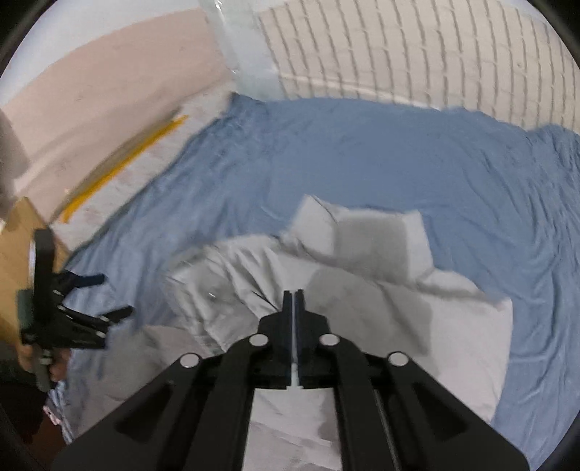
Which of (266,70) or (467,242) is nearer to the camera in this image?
(467,242)

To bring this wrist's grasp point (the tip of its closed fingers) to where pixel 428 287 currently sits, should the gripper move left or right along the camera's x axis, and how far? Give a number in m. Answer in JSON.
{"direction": "right", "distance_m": 0.165}

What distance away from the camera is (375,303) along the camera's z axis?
231 mm

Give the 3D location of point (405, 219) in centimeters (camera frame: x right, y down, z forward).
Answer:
(16.8, -3.0, 30.2)

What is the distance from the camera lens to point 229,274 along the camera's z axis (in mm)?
314

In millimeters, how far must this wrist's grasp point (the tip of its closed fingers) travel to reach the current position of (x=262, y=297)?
161

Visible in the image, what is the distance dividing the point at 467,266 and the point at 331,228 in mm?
242

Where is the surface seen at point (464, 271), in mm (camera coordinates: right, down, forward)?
(279, 52, 284)

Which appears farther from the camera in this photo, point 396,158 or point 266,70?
point 266,70

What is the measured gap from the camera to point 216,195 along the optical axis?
576 mm

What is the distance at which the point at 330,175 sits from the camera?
0.52 meters

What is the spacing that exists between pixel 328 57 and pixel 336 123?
0.43 metres

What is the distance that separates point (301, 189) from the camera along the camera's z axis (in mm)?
514

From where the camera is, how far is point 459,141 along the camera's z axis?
0.49m

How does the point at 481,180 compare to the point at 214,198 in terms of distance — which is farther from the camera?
the point at 214,198

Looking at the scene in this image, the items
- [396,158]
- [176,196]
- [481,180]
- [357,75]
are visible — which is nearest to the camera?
[481,180]

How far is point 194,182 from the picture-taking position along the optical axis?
666mm

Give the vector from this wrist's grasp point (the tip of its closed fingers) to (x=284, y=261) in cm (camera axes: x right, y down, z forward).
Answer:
(-1.3, -0.6, 17.5)

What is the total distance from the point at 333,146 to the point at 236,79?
860mm

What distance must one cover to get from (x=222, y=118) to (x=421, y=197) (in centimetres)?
100.5

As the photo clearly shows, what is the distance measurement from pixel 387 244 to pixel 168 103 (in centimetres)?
100.1

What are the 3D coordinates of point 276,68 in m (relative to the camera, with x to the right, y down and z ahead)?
(-0.082, -0.893, 0.925)

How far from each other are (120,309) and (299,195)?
0.42m

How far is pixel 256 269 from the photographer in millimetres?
310

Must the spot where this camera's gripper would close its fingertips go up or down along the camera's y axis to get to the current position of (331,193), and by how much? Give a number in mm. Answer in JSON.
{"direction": "up", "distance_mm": 136}

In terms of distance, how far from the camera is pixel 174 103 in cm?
75.8

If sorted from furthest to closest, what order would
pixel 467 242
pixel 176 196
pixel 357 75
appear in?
1. pixel 357 75
2. pixel 176 196
3. pixel 467 242
